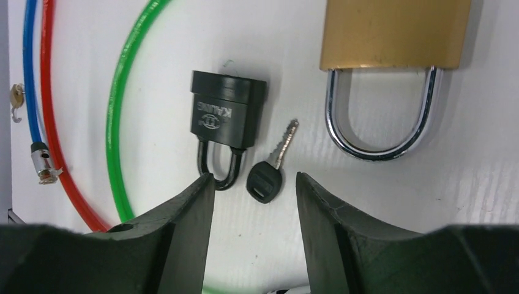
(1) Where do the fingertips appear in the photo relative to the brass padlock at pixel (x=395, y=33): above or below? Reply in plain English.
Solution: The fingertips appear below the brass padlock at pixel (x=395, y=33) in the photo.
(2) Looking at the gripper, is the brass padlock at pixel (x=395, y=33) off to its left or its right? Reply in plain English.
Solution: Looks like right.
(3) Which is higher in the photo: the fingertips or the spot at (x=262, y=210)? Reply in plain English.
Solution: The fingertips are higher in the photo.
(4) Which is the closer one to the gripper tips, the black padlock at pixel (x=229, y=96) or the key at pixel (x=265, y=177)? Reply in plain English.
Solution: The key is the nearer one.
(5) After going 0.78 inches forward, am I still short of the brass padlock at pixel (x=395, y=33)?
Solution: yep
